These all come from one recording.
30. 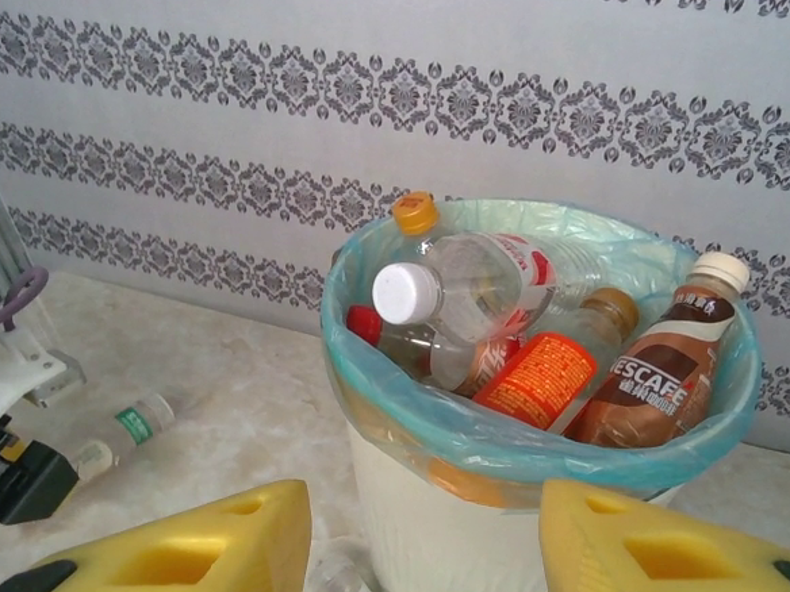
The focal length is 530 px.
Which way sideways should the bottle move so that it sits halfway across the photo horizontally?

left

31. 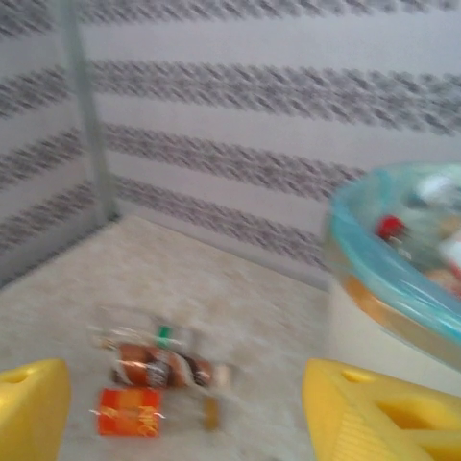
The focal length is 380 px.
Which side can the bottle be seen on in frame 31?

left

